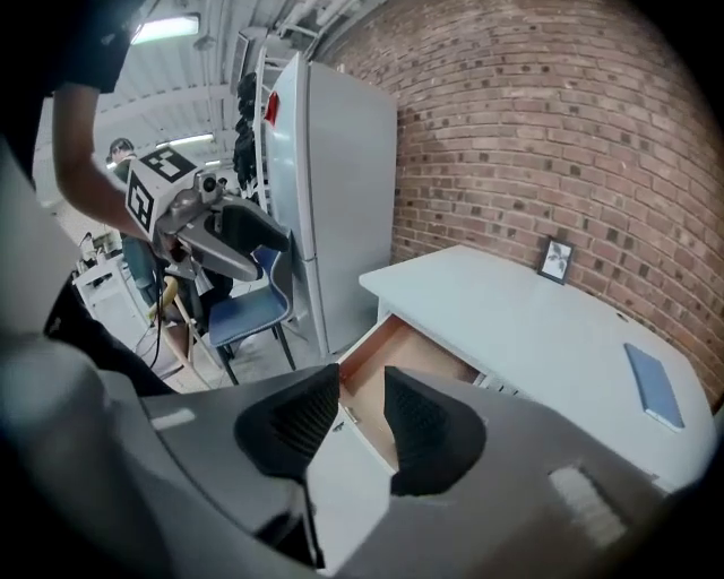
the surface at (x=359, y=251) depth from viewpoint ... 84.0 centimeters
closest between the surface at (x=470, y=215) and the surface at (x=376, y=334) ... the surface at (x=376, y=334)
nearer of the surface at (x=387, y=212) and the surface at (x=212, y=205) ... the surface at (x=212, y=205)
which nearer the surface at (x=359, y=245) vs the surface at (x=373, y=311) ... the surface at (x=359, y=245)
